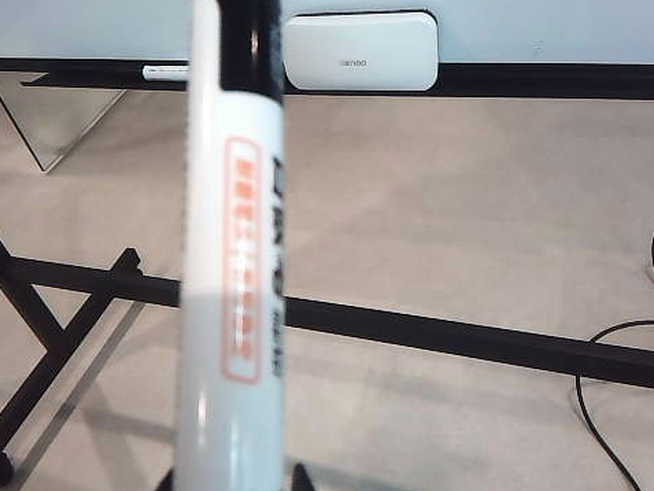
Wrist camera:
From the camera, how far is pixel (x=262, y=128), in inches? 3.6 inches.
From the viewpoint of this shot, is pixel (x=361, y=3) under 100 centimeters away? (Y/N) Y.
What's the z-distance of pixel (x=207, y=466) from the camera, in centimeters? 8.0 centimeters.
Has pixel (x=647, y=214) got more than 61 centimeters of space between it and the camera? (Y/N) Y.
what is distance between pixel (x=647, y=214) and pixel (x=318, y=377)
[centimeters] 74.5 centimeters.
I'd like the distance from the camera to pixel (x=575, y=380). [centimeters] 105.7 centimeters.
